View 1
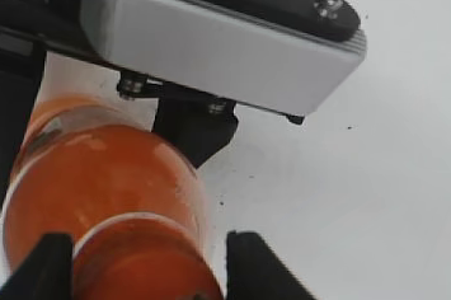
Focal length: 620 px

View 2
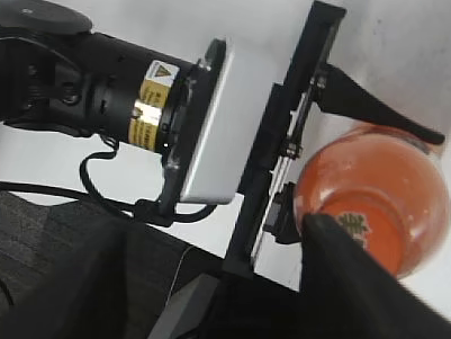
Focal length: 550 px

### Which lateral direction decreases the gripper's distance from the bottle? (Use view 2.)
right

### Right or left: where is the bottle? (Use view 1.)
left

